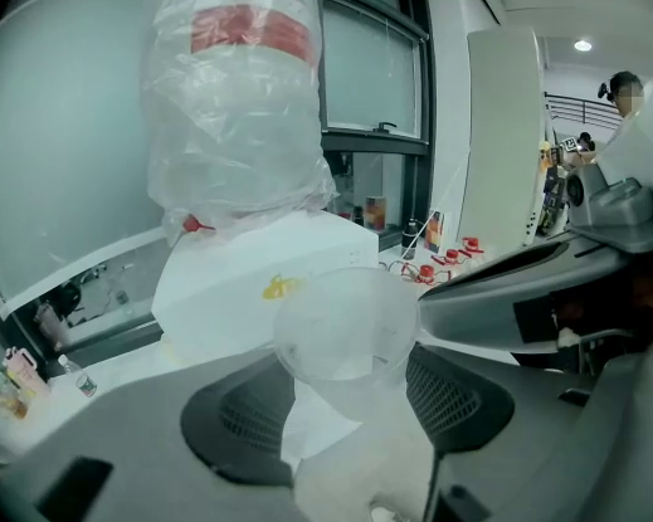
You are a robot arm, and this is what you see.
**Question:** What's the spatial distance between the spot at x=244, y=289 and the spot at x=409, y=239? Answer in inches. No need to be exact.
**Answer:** 40 inches

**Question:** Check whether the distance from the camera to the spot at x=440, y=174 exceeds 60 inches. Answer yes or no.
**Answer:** no

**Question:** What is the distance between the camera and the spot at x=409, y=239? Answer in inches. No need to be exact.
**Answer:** 41 inches

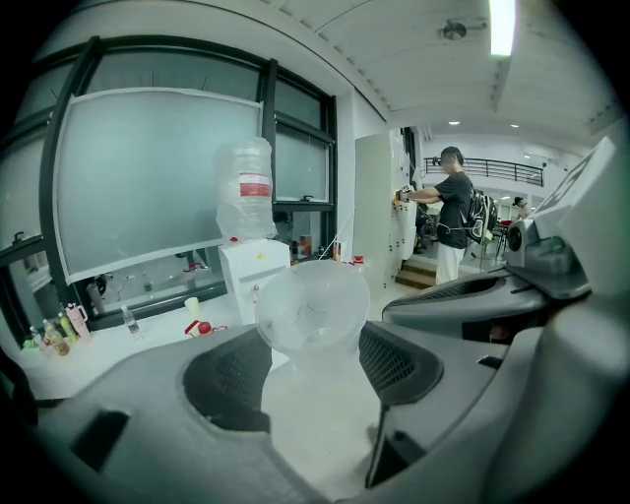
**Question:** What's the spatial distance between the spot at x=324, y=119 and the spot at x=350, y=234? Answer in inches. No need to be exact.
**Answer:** 61 inches

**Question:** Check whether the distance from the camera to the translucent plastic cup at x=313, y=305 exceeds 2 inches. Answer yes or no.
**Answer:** yes

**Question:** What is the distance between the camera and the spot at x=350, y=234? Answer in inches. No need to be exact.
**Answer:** 68 inches

